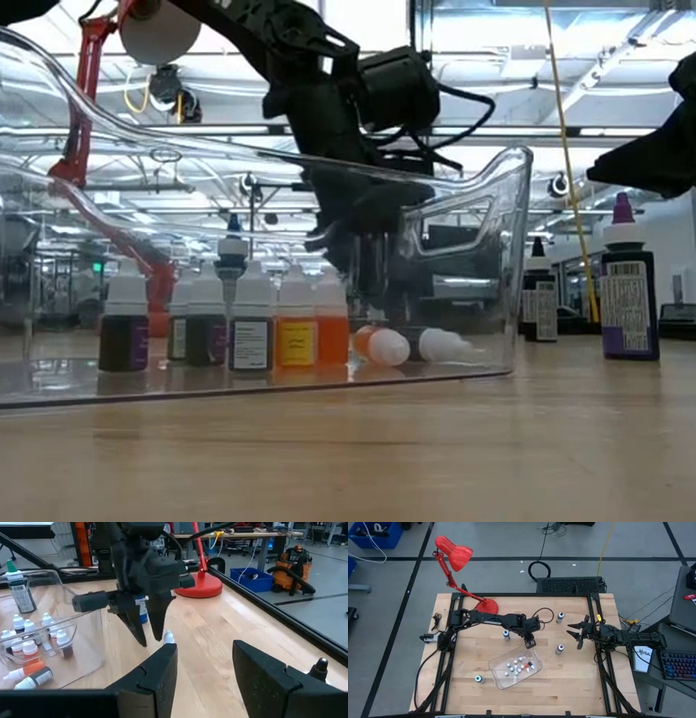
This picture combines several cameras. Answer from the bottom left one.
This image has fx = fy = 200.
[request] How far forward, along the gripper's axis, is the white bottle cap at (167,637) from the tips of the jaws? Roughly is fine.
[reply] 9 inches.
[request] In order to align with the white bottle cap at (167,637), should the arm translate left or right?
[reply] Left.
